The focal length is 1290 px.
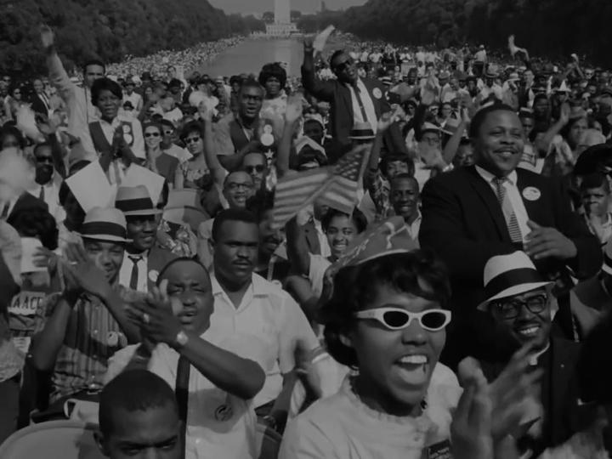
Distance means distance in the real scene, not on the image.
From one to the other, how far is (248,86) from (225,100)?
951 centimetres

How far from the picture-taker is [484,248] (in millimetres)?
4922

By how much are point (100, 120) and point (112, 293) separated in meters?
5.67

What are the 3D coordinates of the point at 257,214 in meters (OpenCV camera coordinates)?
(-0.28, -0.09, 7.50)

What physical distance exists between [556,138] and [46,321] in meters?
6.79

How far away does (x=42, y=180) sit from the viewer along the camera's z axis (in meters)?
9.44

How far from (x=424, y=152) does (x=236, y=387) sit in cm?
756

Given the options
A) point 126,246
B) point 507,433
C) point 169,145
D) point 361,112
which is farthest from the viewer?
point 169,145

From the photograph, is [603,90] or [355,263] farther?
[603,90]

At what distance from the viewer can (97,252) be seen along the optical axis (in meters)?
5.63

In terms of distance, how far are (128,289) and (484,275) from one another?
1.59 m

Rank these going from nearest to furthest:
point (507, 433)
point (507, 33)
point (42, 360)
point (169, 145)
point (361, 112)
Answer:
point (507, 433), point (42, 360), point (361, 112), point (169, 145), point (507, 33)

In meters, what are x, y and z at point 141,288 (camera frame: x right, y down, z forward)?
(-0.79, 0.28, 6.17)

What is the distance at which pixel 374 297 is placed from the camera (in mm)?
3441

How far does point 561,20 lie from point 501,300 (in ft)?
185

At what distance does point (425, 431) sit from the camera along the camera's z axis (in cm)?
344

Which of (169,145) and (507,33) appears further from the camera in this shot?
(507,33)

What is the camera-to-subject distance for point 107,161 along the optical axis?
8510mm

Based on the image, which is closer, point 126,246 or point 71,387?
point 71,387

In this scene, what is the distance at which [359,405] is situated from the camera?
11.1 ft

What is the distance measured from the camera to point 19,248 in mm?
6027

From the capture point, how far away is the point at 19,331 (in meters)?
6.45

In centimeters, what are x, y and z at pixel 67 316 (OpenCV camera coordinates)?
(-98, 36, 531)
